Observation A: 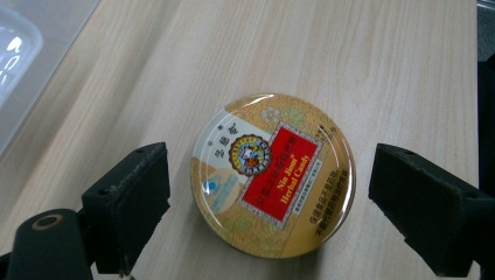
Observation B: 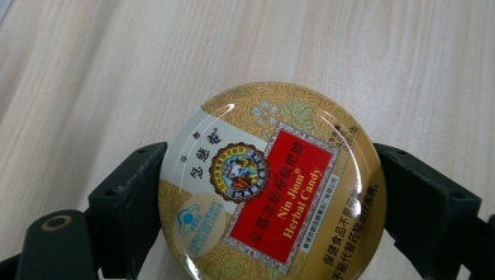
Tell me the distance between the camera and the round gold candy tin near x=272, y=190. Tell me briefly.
The depth is 85 millimetres.

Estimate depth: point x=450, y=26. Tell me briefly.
Maybe 130 millimetres.

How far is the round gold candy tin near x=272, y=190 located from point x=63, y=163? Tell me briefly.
approx 84 millimetres

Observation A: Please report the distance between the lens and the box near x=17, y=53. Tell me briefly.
Maybe 85 millimetres.

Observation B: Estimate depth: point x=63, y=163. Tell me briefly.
Approximately 108 millimetres.

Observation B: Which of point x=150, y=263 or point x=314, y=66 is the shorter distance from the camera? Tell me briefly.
It looks like point x=150, y=263 is nearer.

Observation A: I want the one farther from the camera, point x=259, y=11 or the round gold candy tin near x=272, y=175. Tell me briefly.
Point x=259, y=11, I'd say.

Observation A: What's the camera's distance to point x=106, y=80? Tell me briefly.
Maybe 141 millimetres.

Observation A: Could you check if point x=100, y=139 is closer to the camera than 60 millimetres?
Nope

